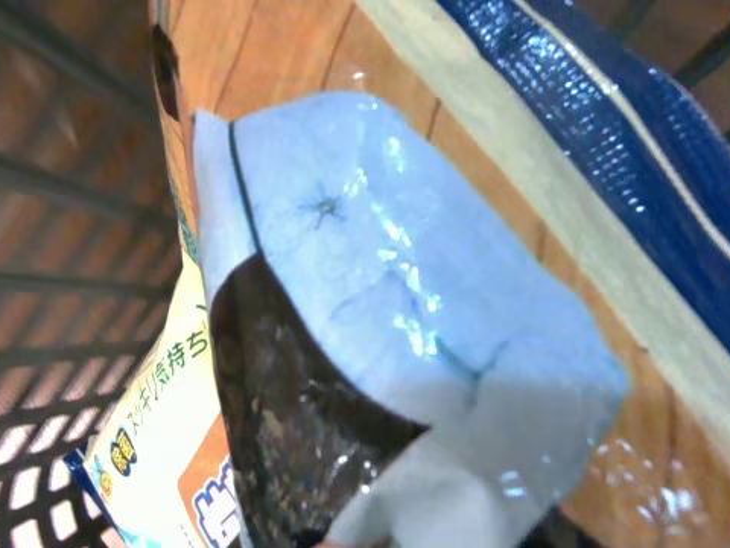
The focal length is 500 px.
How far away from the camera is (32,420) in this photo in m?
0.220

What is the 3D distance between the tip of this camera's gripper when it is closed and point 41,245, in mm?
130

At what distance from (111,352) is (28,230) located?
106mm

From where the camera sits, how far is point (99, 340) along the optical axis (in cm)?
22.7

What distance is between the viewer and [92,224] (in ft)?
0.576

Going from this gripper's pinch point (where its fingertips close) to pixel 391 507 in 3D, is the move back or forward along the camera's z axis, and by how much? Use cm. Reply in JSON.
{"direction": "back", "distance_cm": 3.5}

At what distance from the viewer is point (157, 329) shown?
267 millimetres

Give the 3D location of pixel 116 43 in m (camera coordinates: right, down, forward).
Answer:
(-0.073, -0.067, 0.139)

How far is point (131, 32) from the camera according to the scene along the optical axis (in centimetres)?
14.1

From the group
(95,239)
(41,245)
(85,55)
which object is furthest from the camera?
(95,239)

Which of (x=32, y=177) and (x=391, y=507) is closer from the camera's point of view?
(x=391, y=507)

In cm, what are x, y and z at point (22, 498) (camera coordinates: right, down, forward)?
(-17.4, 11.4, 23.7)

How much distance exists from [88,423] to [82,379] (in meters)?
0.046

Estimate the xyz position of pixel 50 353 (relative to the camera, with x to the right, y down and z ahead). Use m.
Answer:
(-0.135, 0.034, 0.202)

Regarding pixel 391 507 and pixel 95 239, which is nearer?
pixel 391 507

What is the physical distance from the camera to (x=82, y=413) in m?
0.254

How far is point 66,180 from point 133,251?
5.8 cm

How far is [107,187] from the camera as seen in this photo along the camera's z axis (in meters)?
0.171

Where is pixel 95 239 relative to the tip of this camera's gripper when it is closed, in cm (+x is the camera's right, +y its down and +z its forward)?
(-9.6, -4.7, 8.7)

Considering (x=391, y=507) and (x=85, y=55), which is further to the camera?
(x=85, y=55)

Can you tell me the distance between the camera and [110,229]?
0.185 meters

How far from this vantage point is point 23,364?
0.628ft

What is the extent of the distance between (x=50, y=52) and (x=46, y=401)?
0.165 m

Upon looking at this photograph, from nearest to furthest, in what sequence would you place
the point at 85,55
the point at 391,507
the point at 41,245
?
the point at 391,507, the point at 85,55, the point at 41,245

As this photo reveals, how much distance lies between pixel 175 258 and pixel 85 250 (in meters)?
0.060

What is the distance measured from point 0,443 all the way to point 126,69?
177mm
